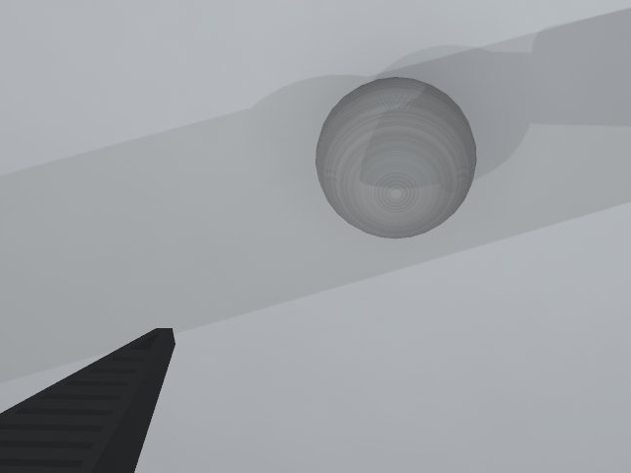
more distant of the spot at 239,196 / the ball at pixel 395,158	spot at 239,196
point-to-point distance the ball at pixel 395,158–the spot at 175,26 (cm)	10.3
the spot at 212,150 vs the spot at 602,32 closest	spot at 602,32
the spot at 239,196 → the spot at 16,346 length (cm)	15.2
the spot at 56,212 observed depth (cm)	27.3
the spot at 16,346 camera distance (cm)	31.7
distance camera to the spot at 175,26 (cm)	22.7
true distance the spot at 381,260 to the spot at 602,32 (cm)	12.6
